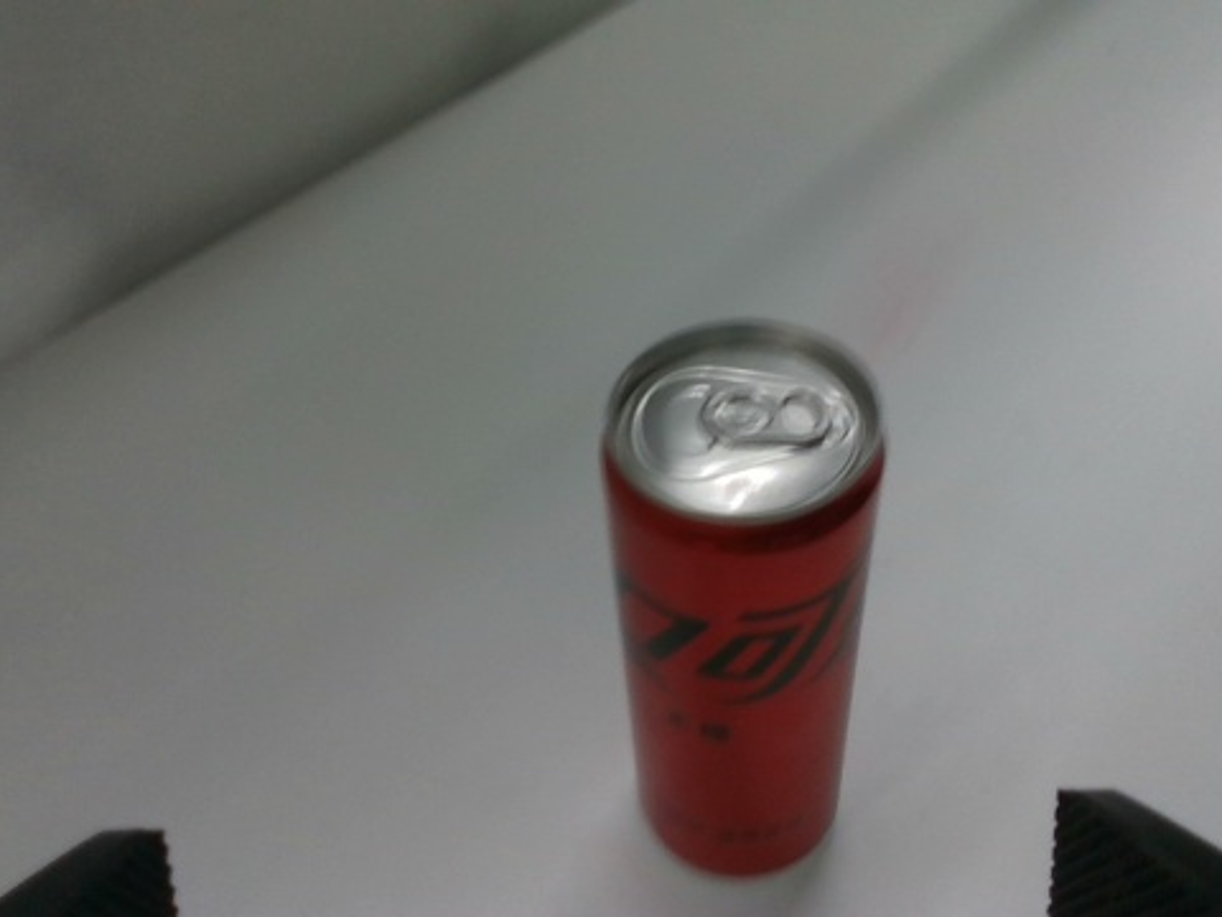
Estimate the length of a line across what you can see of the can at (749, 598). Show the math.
Real span ≈ 4.8 cm
Endpoints: (619, 598), (861, 598)
Span in the image = 861 - 619 = 242 px
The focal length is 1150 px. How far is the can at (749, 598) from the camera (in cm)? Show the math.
Distance = focal length · real span / span in the image = 1150 · 4.8 / 242 = 22.8 cm
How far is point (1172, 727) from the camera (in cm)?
30.4
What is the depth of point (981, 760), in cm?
30.5
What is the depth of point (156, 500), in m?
0.387
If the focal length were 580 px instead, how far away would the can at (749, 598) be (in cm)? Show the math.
Distance = focal length · real span / span in the image = 580 · 4.8 / 242 = 11.5 cm
